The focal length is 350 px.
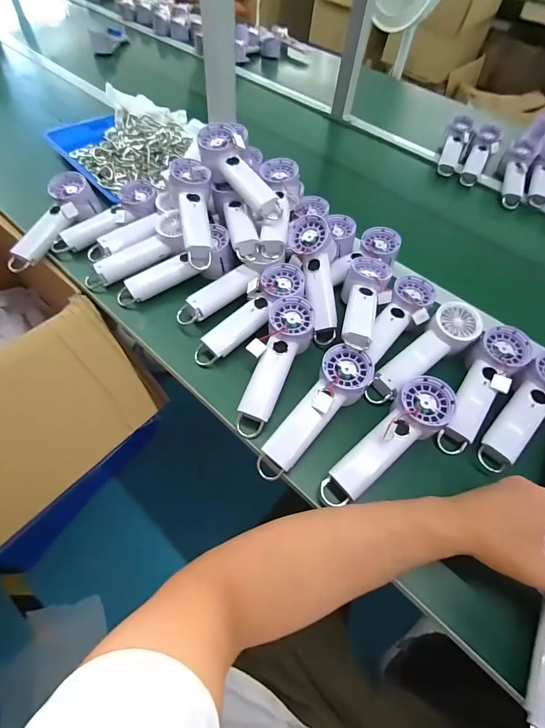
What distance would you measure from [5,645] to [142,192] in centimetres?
117.7

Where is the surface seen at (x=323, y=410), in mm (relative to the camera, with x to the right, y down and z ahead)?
(61, 54, 410)

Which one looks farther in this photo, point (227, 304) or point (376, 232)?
point (376, 232)

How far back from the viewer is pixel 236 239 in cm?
51.8

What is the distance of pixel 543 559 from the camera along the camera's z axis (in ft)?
1.022

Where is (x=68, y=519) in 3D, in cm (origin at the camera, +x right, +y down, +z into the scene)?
(-59.0, 44.9, 100.0)

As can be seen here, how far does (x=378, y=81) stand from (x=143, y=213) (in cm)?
150.2

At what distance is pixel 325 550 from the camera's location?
0.337 meters

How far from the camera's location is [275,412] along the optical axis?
1.486 ft

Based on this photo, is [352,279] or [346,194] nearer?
[352,279]

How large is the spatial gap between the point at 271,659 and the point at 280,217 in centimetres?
59.2

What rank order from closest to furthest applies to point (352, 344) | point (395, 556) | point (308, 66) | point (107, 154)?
point (395, 556) → point (352, 344) → point (107, 154) → point (308, 66)

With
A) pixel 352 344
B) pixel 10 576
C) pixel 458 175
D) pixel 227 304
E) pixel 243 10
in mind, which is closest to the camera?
pixel 352 344

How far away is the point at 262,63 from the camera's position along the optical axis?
49.96 inches

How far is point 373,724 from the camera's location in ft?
1.320

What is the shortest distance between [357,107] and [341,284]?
1.517m

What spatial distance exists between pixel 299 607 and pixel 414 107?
6.395ft

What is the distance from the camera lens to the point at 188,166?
560 mm

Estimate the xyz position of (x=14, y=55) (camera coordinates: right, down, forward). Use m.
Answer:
(-0.905, -1.082, 1.216)

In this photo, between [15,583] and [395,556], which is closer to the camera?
[395,556]

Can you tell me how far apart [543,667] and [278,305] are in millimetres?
452

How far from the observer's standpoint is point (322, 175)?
3.779ft

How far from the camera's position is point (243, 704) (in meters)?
0.383
